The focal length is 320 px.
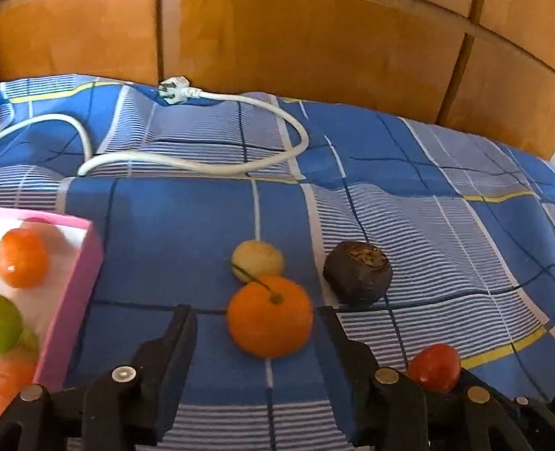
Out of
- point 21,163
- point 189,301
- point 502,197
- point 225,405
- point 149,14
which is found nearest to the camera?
point 225,405

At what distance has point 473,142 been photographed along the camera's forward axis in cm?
38.7

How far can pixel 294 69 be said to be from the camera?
0.35m

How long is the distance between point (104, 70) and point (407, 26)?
36.8cm

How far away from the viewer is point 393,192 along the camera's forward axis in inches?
10.33

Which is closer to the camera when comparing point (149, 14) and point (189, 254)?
point (189, 254)

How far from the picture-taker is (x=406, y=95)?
1.280ft

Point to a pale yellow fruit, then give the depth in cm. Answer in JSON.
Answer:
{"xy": [257, 259], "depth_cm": 17.0}

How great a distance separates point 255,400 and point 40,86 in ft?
1.27

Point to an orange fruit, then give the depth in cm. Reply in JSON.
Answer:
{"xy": [22, 257], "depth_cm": 12.7}

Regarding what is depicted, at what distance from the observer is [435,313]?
182mm

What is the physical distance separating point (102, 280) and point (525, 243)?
1.154ft

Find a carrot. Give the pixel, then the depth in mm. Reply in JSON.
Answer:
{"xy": [6, 382], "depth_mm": 81}

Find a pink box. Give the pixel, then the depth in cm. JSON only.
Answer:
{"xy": [79, 278], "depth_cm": 13.4}

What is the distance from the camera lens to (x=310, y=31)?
1.038 ft

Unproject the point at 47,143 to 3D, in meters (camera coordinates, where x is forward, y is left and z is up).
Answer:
(0.241, 0.217, 0.080)

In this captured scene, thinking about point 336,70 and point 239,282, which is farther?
point 336,70

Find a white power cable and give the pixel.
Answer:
(194,163)

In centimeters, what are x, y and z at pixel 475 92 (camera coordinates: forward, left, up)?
(39.1, -30.5, 20.2)

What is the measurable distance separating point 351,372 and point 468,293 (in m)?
0.16

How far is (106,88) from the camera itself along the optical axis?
0.29 m

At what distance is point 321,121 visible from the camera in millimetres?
323

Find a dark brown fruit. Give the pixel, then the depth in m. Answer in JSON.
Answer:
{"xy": [357, 275], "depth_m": 0.172}
